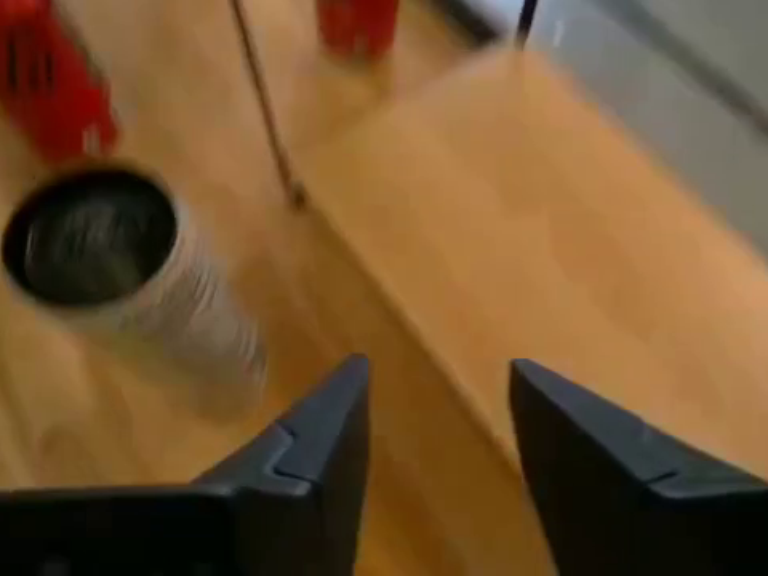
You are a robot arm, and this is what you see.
Reaching the white can at pixel (106, 263) means the fingers travel 10.5 cm to the left, 0.6 cm up and 6.0 cm forward.
